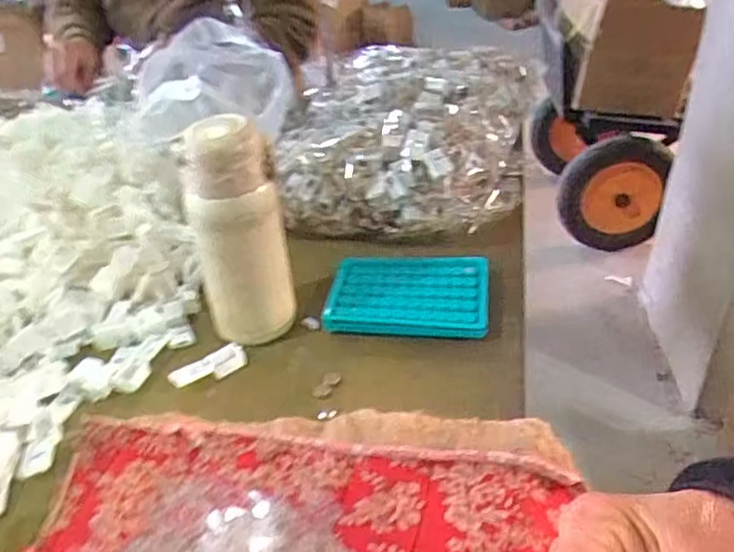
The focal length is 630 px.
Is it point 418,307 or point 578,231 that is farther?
point 578,231

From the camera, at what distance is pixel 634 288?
5.394 feet

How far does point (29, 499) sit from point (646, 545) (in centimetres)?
36.3

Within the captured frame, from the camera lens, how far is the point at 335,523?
364 millimetres

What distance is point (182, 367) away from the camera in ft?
1.582

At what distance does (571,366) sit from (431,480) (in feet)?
3.740

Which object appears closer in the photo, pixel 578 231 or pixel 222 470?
pixel 222 470

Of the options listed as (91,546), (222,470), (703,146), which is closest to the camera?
(91,546)

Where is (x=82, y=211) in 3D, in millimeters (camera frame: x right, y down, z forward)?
(-264, -60, 582)

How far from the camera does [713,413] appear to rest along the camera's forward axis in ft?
4.089

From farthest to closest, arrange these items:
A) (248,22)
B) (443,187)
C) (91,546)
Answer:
(248,22)
(443,187)
(91,546)

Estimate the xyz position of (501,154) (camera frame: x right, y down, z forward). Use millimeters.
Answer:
(137, -124, 641)

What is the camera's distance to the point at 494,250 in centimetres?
58.0

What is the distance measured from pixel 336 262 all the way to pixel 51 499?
0.338m

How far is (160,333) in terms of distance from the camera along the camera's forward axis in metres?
0.528

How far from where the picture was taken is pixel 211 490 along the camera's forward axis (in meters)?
0.389

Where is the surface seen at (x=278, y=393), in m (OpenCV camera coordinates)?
(-0.067, 0.088, 0.473)

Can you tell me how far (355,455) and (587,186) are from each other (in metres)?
1.411

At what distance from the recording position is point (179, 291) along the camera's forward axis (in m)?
0.558

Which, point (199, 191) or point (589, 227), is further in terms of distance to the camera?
point (589, 227)

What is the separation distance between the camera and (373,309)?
0.517 meters

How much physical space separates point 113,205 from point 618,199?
1.423m

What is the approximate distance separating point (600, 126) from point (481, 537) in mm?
1519
